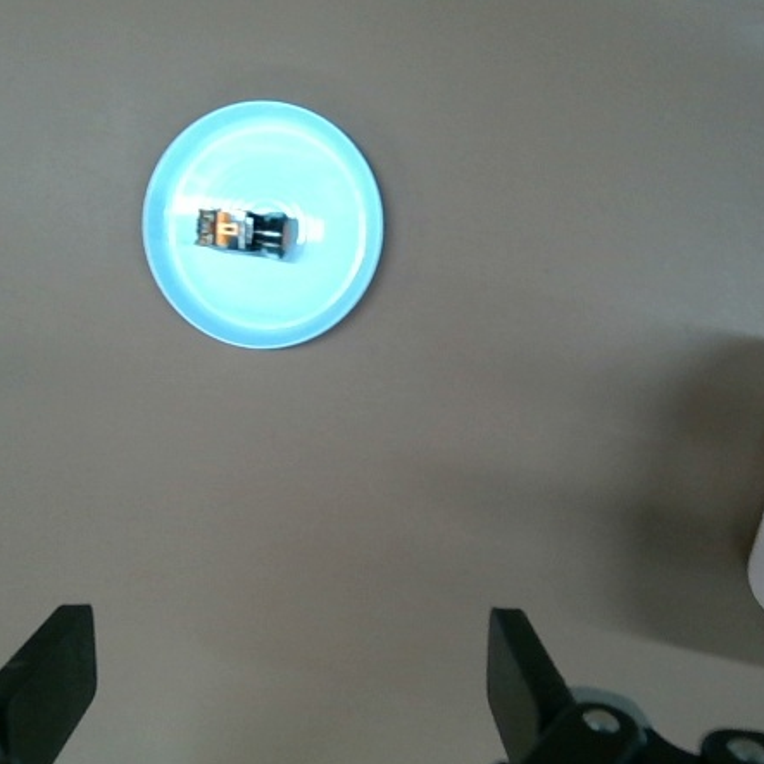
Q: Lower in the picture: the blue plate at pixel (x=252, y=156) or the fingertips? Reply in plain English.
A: The fingertips are lower in the picture.
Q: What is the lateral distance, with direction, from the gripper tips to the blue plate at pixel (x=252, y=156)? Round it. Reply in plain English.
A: For the blue plate at pixel (x=252, y=156): 5 centimetres left.
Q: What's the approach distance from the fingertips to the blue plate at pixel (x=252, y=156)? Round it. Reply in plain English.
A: About 37 centimetres, forward only.
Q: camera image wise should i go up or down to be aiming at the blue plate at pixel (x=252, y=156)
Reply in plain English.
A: Direction: up.
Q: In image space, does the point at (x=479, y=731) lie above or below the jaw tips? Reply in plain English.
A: The point at (x=479, y=731) appears below the jaw tips in the 2D image.
